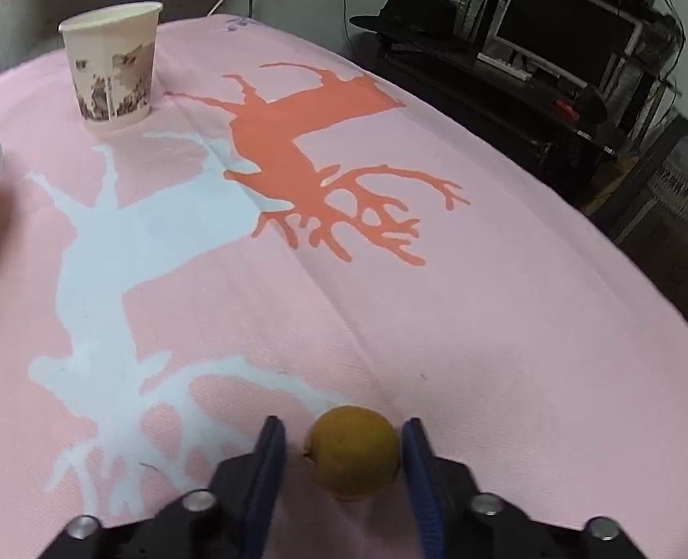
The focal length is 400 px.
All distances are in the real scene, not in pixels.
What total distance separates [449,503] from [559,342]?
111 mm

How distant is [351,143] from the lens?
225 millimetres

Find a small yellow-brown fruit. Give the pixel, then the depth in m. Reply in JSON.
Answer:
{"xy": [353, 459], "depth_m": 0.101}

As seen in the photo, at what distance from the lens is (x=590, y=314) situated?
169mm

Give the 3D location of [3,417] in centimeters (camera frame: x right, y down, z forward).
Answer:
(-12.5, 4.6, 10.0)

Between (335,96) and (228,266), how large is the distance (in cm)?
16.9

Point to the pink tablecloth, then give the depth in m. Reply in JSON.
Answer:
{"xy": [471, 303], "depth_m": 0.162}

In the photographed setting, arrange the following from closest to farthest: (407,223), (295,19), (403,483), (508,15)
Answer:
(403,483)
(407,223)
(295,19)
(508,15)

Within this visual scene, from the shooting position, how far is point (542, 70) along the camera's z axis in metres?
1.017

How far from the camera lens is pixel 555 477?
118mm

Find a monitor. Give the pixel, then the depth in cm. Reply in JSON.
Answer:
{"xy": [563, 36], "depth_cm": 89.8}

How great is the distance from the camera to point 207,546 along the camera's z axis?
0.062 metres

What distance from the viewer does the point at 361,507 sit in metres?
0.108

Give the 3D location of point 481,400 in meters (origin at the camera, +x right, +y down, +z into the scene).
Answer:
(0.051, 0.043, 0.135)

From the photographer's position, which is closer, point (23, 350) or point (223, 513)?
point (223, 513)

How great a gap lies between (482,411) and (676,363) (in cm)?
14.0

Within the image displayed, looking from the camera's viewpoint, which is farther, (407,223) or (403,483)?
(407,223)

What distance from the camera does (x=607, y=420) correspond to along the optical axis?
13.5 centimetres

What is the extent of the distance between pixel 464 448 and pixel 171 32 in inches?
19.69

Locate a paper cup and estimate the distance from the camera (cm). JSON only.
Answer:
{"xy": [112, 71], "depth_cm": 19.7}

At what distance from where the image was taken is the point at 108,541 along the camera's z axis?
2.36 inches
